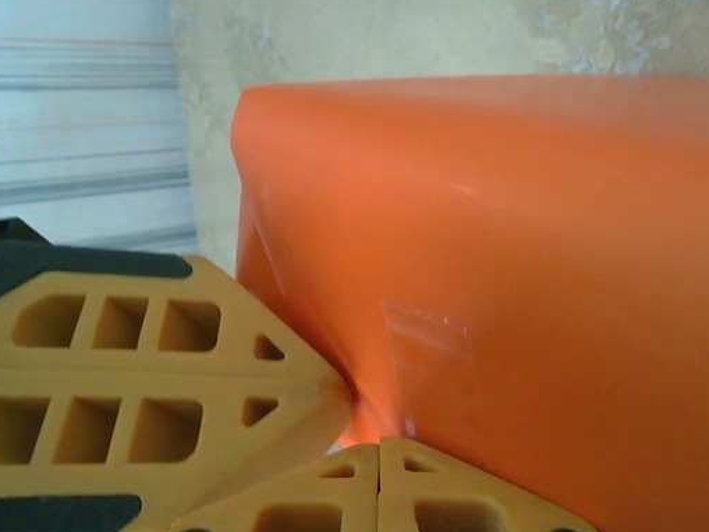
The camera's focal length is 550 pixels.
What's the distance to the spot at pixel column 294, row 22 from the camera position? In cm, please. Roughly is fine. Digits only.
39
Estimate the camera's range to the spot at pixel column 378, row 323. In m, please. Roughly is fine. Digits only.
0.09
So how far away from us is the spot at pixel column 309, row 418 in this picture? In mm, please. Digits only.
94
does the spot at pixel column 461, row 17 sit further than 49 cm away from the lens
No.
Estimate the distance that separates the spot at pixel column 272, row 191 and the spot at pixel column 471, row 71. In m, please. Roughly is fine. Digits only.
0.19
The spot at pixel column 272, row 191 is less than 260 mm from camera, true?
Yes.
